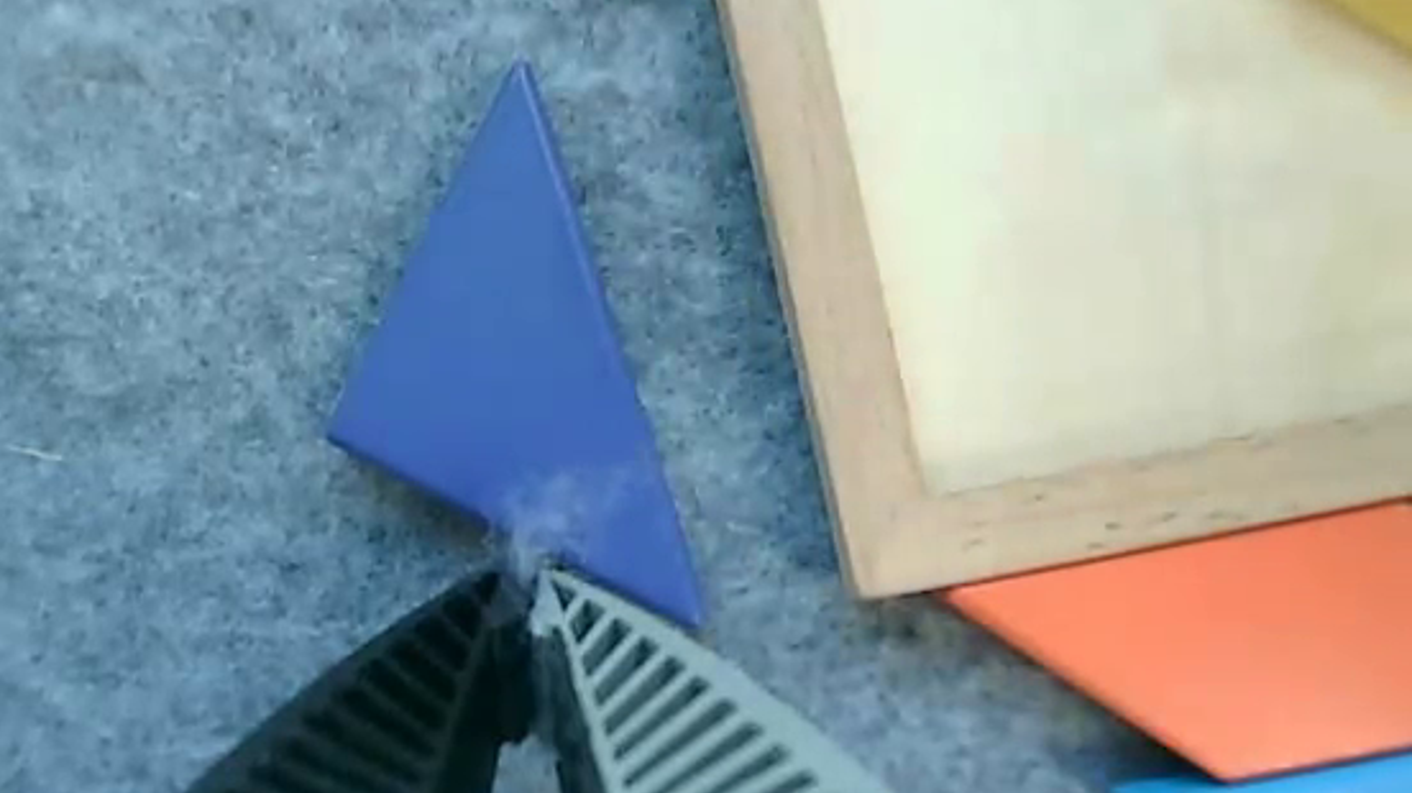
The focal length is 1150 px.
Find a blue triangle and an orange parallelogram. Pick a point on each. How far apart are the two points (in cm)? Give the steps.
Blue triangle: pixel (487, 392), depth: about 12.2 cm
Orange parallelogram: pixel (1254, 648), depth: about 11.3 cm
Difference in the image plane: about 7.9 cm
Depth difference = 12.2 - 11.3 = 0.9 cm
Straight-line distance = sqrt(difference in the image plane^2 + depth difference^2) = sqrt(7.9^2 + 0.9^2) = 8.0 cm
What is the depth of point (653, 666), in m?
0.102
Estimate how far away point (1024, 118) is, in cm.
12.6
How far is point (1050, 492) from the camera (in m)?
0.119
